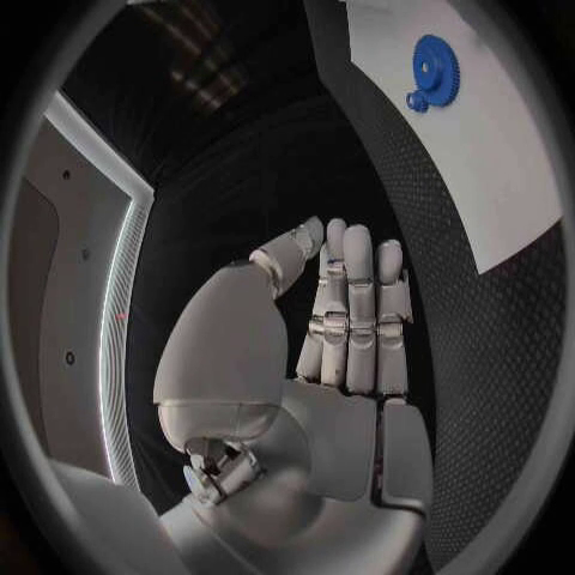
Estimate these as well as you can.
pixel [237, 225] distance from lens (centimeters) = 79.9
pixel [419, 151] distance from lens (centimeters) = 14.7
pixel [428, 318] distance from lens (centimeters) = 22.0
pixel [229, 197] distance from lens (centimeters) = 87.2
